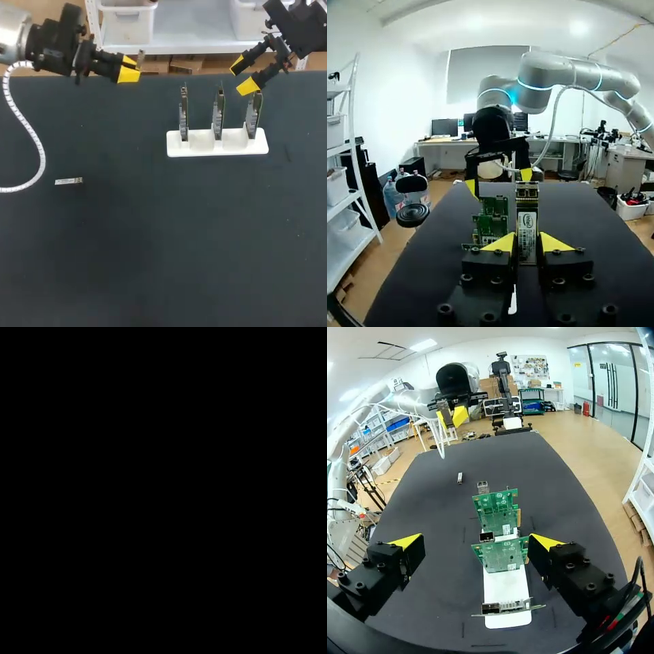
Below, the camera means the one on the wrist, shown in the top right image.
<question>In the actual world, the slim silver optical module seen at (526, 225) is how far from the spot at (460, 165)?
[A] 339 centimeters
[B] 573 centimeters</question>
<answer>A</answer>
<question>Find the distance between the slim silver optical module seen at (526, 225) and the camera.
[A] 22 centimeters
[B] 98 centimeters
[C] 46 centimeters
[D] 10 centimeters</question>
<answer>D</answer>
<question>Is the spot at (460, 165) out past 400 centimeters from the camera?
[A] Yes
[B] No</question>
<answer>B</answer>
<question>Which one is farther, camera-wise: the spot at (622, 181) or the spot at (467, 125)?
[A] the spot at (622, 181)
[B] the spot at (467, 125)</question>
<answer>B</answer>
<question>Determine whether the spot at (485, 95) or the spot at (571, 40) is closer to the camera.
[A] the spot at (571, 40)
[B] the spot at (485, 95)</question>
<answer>B</answer>
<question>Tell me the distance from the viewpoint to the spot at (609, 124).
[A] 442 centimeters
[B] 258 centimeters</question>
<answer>B</answer>
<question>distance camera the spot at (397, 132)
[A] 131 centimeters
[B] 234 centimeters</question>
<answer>B</answer>
